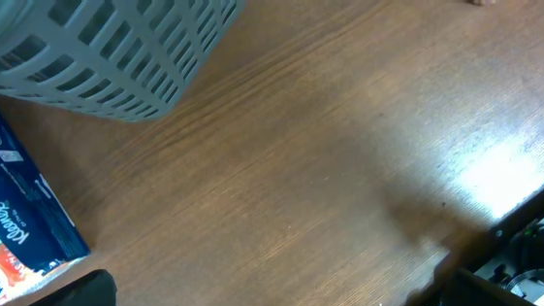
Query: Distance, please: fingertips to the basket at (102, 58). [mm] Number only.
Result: 177
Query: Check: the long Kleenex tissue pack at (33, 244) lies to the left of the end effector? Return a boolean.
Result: true
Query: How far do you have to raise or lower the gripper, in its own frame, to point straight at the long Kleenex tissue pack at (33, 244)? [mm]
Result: down 123
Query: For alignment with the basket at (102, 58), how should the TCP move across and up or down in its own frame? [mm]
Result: left 112, up 53
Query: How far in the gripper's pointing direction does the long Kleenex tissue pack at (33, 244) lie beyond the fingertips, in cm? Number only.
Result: 17.4
